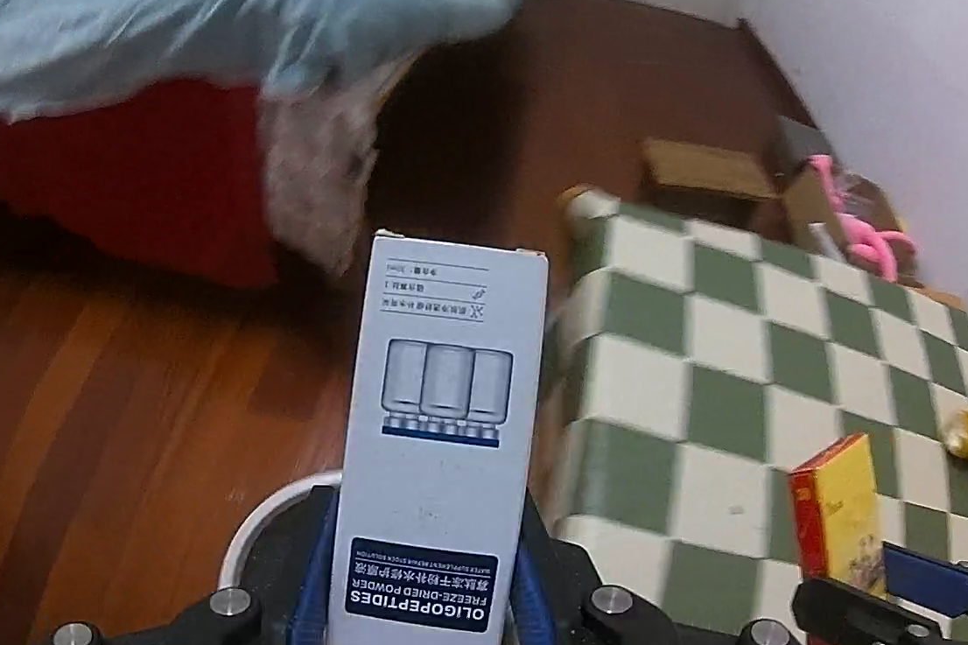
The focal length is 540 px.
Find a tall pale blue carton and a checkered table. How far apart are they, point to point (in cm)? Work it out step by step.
Tall pale blue carton: pixel (440, 466), depth ≈ 9.9 cm
Checkered table: pixel (764, 379), depth ≈ 38.5 cm
Gap across the image ≈ 28.6 cm
Depth gap = 38.5 - 9.9 = 28.6 cm
Total distance = sqrt(gap across the image^2 + depth gap^2) = sqrt(28.6^2 + 28.6^2) = 40.4 cm
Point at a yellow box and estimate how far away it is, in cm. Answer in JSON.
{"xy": [838, 510], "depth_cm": 13.7}
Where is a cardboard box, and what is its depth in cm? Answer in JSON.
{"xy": [703, 178], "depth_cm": 88.8}
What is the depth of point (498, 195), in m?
1.149
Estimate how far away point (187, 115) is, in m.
0.660
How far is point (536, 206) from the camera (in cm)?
113.4
